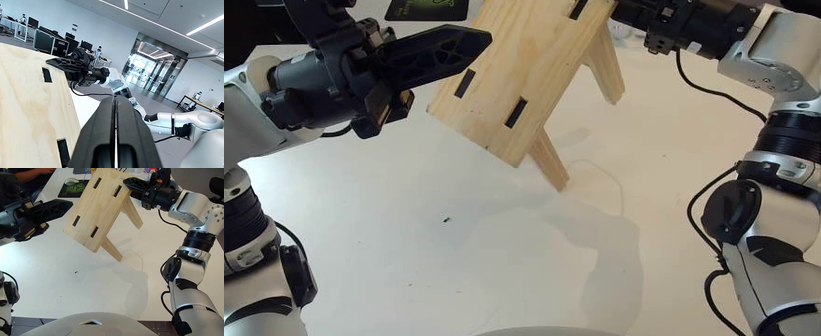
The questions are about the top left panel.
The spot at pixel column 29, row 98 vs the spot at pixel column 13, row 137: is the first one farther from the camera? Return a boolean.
true
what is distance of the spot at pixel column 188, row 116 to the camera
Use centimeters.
35.3
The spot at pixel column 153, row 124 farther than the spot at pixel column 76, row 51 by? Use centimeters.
5.9
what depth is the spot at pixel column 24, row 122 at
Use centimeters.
14.0
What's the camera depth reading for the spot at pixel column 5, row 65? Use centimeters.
17.8
